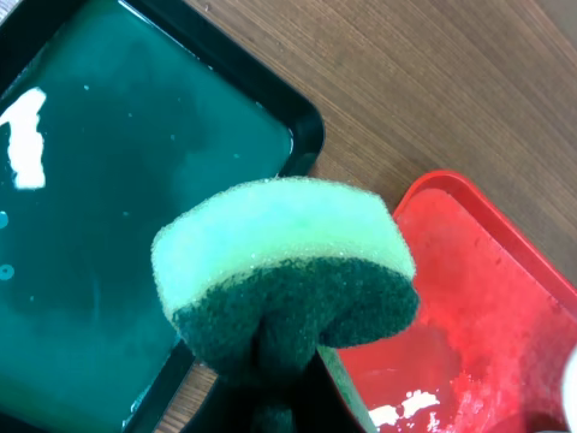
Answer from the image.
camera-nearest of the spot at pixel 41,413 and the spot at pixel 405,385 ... the spot at pixel 41,413
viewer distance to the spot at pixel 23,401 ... 9.0 in
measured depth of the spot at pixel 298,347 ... 2.7 in
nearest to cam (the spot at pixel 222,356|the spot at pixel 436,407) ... the spot at pixel 222,356
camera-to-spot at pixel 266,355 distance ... 2.7 in
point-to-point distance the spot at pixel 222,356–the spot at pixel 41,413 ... 9.4 in
